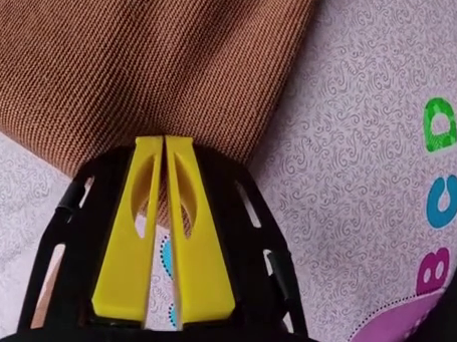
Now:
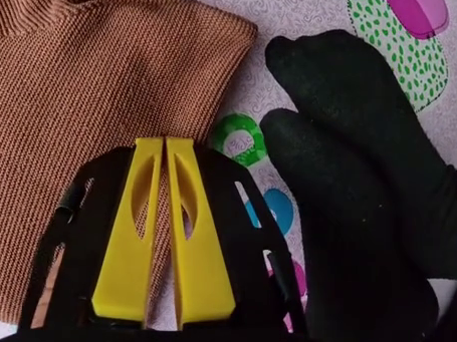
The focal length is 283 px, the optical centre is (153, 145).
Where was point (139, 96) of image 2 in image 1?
moved
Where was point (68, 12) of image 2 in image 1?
moved
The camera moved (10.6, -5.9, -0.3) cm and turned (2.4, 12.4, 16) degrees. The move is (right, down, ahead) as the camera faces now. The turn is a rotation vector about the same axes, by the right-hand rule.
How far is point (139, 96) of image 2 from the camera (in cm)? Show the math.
Match in image 1: it moved, so can't triangulate
Depth by eye ≈ 15.8 cm
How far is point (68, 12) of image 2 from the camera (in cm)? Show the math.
Match in image 1: it moved, so can't triangulate
Depth by eye ≈ 15.2 cm
